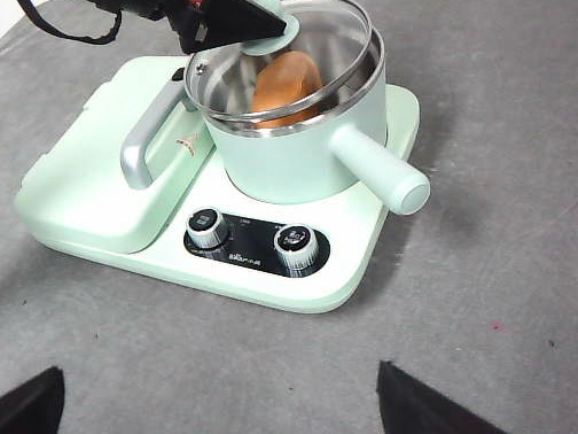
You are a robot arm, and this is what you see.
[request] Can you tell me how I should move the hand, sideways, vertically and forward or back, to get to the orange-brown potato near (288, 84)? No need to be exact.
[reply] right by 55 mm, up by 51 mm and forward by 341 mm
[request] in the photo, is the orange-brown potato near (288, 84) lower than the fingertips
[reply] no
